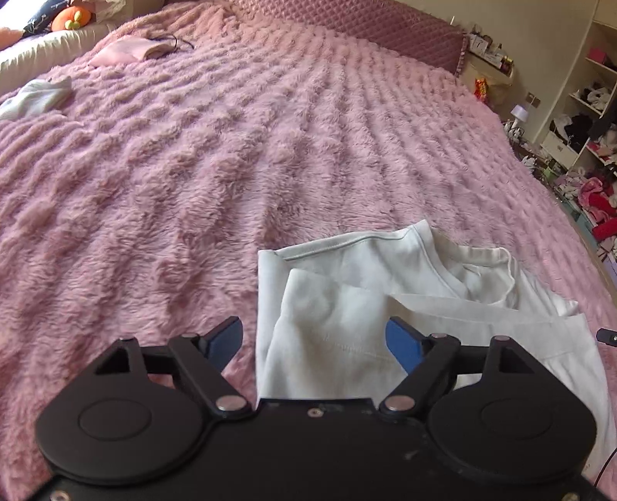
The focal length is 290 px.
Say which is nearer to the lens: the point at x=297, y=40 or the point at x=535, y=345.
the point at x=535, y=345
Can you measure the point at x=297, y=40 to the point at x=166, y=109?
approx. 1.026 m
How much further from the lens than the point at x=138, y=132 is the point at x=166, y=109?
approx. 0.069 m
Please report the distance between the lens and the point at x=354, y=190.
approx. 0.383 m
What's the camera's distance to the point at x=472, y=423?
approx. 0.047 m
